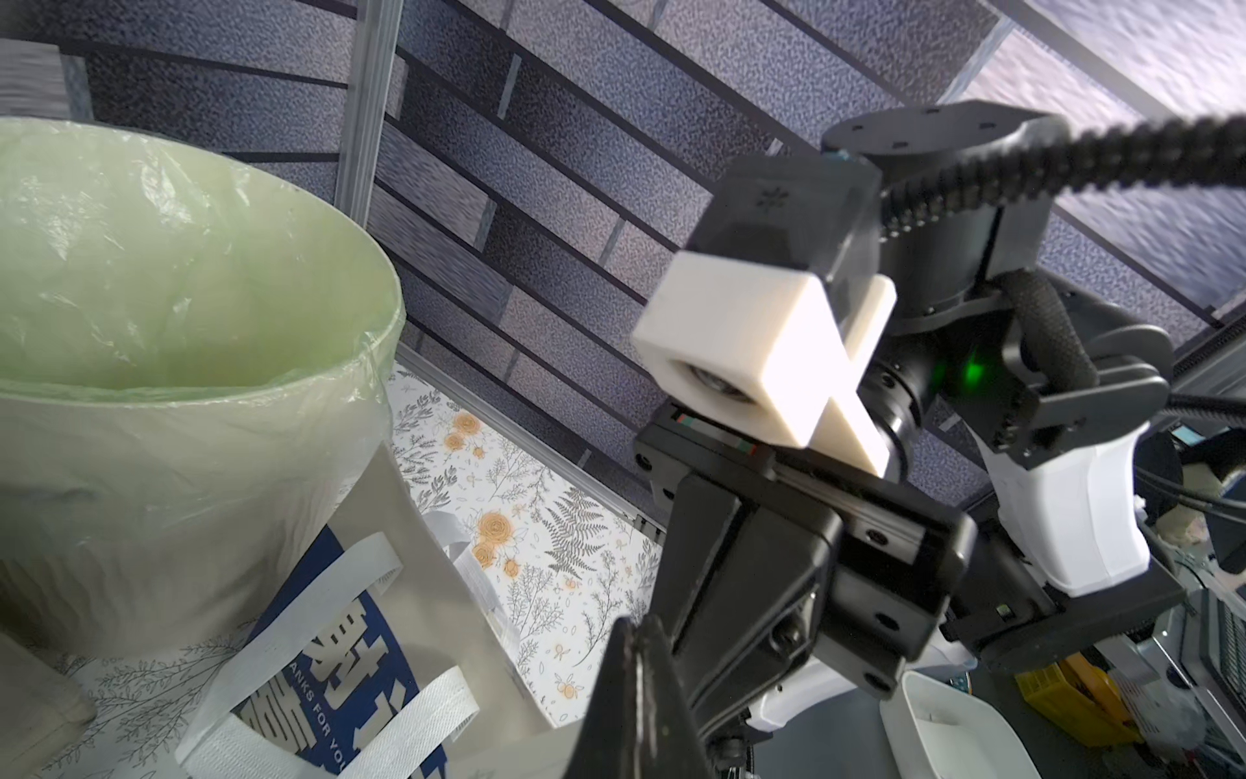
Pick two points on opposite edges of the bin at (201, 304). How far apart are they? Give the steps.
Real size ~ 36.9 cm
Edges: (202, 150), (202, 640)
Apparent size = 640 - 150 = 490 px
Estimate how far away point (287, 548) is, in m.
0.36
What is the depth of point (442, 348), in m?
0.78
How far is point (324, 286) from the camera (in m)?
0.39
